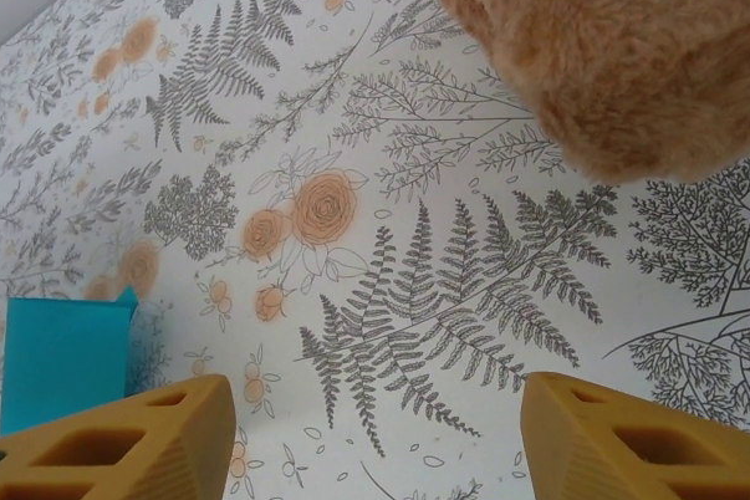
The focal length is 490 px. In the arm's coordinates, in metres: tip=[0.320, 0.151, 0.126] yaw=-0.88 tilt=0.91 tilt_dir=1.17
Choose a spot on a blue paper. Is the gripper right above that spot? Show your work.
Blue paper: pixel (66, 350)
Where the gripper would land: (528, 389)
Offset right in the picture ≈ -0.211 m
Offset up in the picture ≈ 0.018 m
Picture right, in the arm's axes = (cos(yaw), sin(yaw)) = (cos(-0.88), sin(-0.88)) = (0.637, -0.771)
Picture up, in the arm's axes = (-sin(yaw), cos(yaw)) = (0.771, 0.637)
Move = offset right × picture right + offset up × picture up = -0.211 × (0.637, -0.771) + 0.018 × (0.771, 0.637) = (-0.121, 0.174) m
New position = tip + move = (0.320, 0.151) + (-0.121, 0.174) = (0.199, 0.325) m
Length of the move = √((-0.121)² + 0.174²) = 0.212 m
Lined up (within 0.02 m)? 0.212 ≥ 0.02, so no
